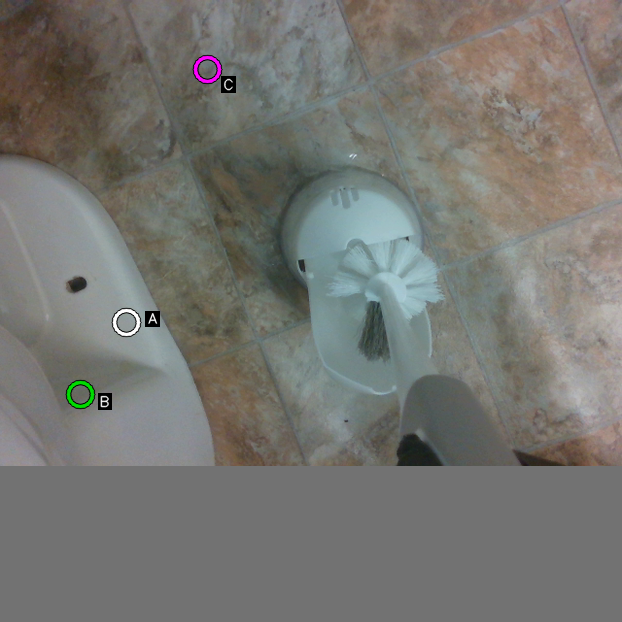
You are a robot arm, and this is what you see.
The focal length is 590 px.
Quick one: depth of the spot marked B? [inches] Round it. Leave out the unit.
20
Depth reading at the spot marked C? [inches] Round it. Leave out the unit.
23
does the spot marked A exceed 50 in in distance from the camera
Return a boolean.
false
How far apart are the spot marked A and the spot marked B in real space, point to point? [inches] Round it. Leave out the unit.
3
